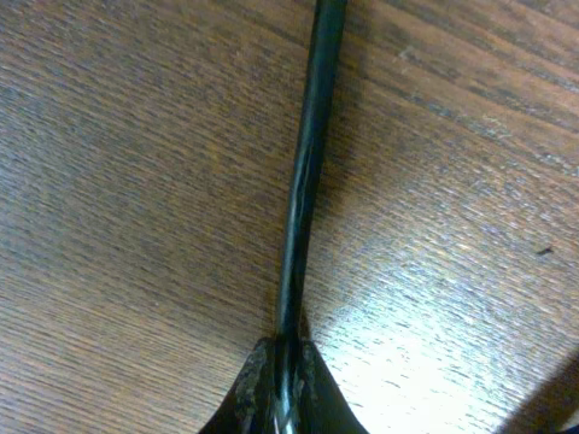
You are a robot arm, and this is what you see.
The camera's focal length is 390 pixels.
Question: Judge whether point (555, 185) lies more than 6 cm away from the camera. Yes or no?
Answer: yes

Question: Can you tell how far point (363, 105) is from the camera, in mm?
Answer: ~80 mm

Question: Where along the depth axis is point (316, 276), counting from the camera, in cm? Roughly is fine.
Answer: ~9 cm

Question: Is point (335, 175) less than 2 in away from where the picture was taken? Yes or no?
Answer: no

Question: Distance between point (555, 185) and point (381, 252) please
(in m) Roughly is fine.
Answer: ~0.04 m

